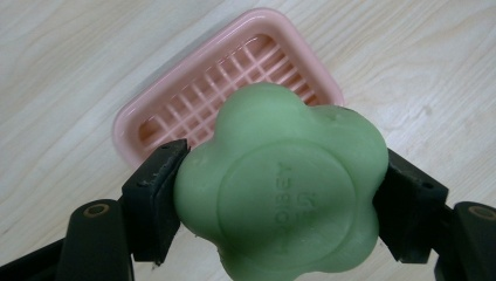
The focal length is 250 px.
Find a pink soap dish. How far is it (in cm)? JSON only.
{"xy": [257, 50], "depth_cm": 16.6}
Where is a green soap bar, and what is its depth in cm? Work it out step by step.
Position in the image: (277, 183)
Edges: (179, 172), (372, 198)
Size in pixels = √((372 - 179)² + (198 - 172)²) = 195 px
Physical size ≈ 5.6 cm
Depth = focal length × physical size / size in pixels = 250 × 5.6 / 195 = 7.2 cm
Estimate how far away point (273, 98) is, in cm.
6.5
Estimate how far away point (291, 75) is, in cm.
16.4
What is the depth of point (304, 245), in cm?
7.2
